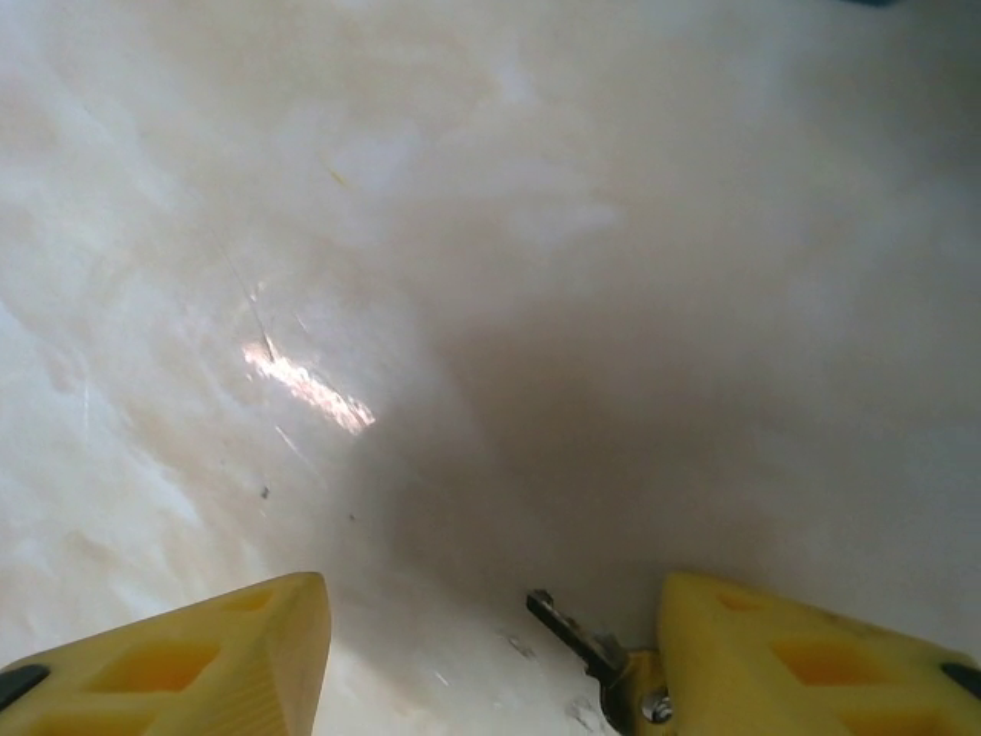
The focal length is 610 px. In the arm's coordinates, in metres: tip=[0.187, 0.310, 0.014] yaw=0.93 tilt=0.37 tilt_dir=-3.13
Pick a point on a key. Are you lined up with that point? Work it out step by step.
Key: pixel (580, 632)
Going straight down, the gripper lands at: (502, 584)
Offset right in the picture ≈ 0.013 m
Offset up in the picture ≈ -0.008 m
Picture right, in the arm's axes = (cos(yaw), sin(yaw)) = (cos(0.93), sin(0.93)) = (0.598, 0.802)
Picture up, in the arm's axes = (-sin(yaw), cos(yaw)) = (-0.802, 0.598)
Move = offset right · picture right + offset up · picture up = 0.013 · (0.598, 0.802) + (-0.008) · (-0.802, 0.598) = (0.014, 0.006) m
Target = tip + move = (0.187, 0.310) + (0.014, 0.006) = (0.201, 0.316) m
Length of the move = √(0.014² + 0.006²) = 0.015 m
Lined up (within 0.02 m)? 0.015 < 0.02, so yes
